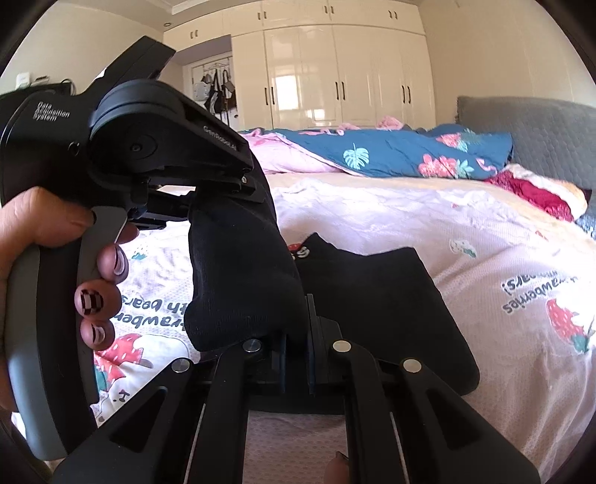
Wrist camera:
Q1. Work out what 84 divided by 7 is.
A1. 84 divided by 7 is 12.

Q2. From where this photo was taken, how far away is point (173,217)? Measure in millimetres.
A2. around 149 millimetres

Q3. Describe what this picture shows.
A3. A hand works a black hand-held gripper that is holding dark fabric over a bed with printed bedding, with tall cream cupboards in the background.

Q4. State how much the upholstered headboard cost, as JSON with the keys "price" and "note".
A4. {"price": null, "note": "The photo doesn't show what the headboard cost."}

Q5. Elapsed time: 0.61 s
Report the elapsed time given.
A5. 0.61 s

Q6. Estimate the distance between the camera and point (309,336). Measure in millimetres.
A6. around 85 millimetres

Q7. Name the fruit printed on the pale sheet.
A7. Strawberries

Q8. How far into the scene is the pink strawberry quilt at (465,238), counting from the camera? Measure in millimetres.
A8. around 342 millimetres

Q9. quick check: point (244,351) or point (358,59) closer to cam?
A9. point (244,351)

